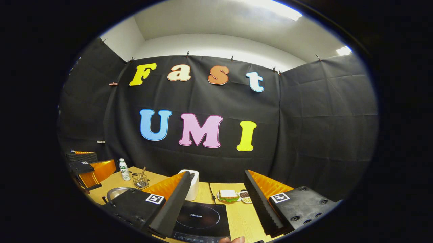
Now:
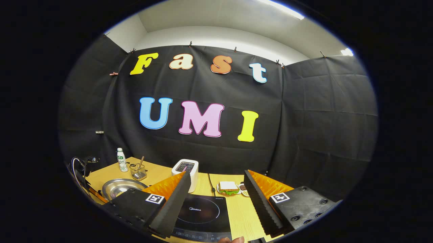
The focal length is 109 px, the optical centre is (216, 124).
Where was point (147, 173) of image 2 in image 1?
[149, 182]
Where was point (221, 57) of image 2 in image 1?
[218, 68]
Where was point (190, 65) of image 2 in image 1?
[188, 77]
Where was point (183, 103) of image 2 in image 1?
[182, 115]
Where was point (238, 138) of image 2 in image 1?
[238, 148]
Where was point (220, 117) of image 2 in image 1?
[219, 128]
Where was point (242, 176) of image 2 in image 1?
[242, 183]
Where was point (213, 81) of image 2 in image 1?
[211, 93]
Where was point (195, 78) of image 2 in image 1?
[193, 89]
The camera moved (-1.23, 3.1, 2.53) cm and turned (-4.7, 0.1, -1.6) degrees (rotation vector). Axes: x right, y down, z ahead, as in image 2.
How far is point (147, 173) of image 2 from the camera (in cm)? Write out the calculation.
In image 1: (149, 182)
Lens distortion: too large to triangulate
Estimated depth ≈ 59.4 cm
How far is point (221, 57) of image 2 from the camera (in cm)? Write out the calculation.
In image 1: (218, 68)
Lens distortion: too large to triangulate
Estimated depth ≈ 101.3 cm
